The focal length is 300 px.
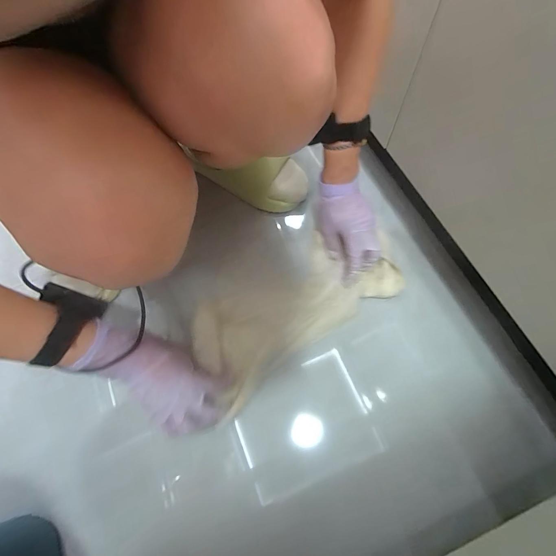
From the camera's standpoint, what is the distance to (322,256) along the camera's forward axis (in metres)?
0.498

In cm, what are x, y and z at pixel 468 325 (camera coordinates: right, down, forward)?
(28.7, 7.1, 45.6)

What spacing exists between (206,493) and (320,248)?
0.398m

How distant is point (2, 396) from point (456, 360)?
2.192ft

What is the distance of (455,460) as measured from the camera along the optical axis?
394 mm

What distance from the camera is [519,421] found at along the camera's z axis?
0.388 metres

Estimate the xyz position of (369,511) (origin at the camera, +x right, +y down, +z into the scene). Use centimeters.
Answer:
(12.2, 31.1, 40.4)

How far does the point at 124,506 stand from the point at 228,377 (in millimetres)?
210

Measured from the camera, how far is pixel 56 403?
0.440 metres

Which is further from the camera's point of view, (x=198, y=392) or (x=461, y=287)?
(x=461, y=287)

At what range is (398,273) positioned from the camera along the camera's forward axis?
1.560 ft

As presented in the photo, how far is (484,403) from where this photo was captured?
408 millimetres

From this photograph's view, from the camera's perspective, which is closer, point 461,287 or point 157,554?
point 157,554

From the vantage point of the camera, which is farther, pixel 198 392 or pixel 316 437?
pixel 316 437

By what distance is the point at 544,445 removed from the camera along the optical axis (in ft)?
1.216

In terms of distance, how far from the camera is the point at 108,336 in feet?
1.121

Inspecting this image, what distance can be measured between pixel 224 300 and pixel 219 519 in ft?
0.992

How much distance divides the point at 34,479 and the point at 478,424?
592 millimetres

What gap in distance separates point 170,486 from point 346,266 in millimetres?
399

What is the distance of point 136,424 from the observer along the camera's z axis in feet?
1.441

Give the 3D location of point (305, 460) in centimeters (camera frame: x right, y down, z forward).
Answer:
(4.2, 27.3, 45.2)

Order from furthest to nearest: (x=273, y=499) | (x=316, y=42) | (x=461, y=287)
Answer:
(x=461, y=287), (x=273, y=499), (x=316, y=42)

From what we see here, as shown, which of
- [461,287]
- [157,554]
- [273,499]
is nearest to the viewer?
[157,554]
